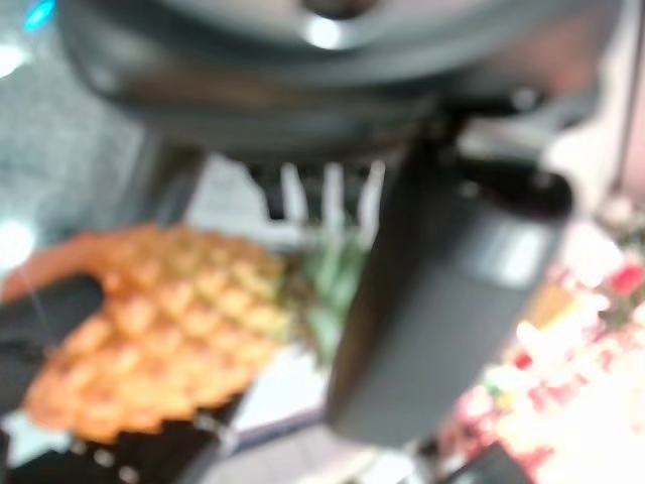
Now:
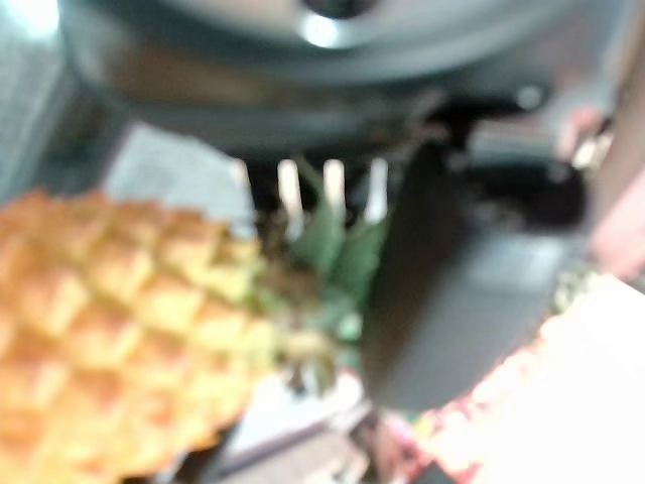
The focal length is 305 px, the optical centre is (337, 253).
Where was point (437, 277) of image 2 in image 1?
on the gripper
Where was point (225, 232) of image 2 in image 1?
moved
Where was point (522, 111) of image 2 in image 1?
on the gripper
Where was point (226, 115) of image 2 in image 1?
on the gripper
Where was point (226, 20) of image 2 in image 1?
on the gripper
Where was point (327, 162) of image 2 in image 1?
on the gripper
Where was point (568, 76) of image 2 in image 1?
on the gripper
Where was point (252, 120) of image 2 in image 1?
on the gripper
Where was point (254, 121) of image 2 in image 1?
on the gripper
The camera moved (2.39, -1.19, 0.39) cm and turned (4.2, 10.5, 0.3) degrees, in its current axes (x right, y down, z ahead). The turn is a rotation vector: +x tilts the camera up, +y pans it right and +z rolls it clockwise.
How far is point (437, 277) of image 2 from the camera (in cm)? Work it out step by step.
In image 1: it moves with the camera, so can't triangulate
Estimated depth ≈ 4.2 cm
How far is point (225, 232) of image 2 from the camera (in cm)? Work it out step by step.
In image 1: it moved, so can't triangulate
Estimated depth ≈ 7.9 cm
